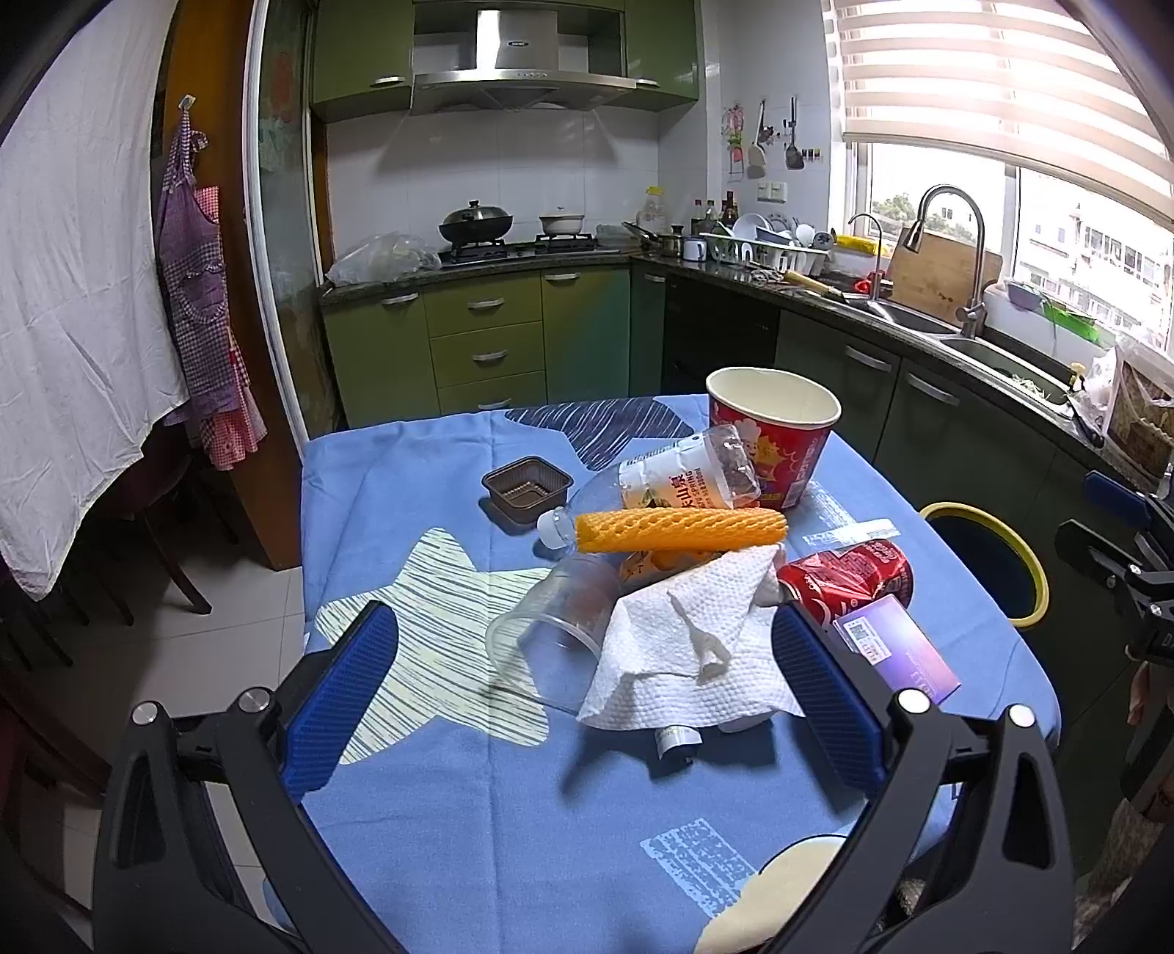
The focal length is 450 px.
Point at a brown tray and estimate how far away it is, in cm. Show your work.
Location: (527, 486)
Edge pixels: (496, 509), (558, 467)
Size in pixels = √((558 − 496)² + (509 − 467)²) = 75 px
Physical size ≈ 7.3 cm
Distance = focal length × physical size / size in pixels = 450 × 7.3 / 75 = 43.8 cm
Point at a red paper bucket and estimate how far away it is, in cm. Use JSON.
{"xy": [771, 433], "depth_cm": 34.8}
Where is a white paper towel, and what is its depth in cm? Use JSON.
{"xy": [690, 646], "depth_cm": 24.1}
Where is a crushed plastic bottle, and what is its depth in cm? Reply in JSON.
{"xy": [687, 477], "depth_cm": 29.5}
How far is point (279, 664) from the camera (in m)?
0.982
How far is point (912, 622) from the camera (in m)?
0.196
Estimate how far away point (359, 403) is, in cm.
159.8
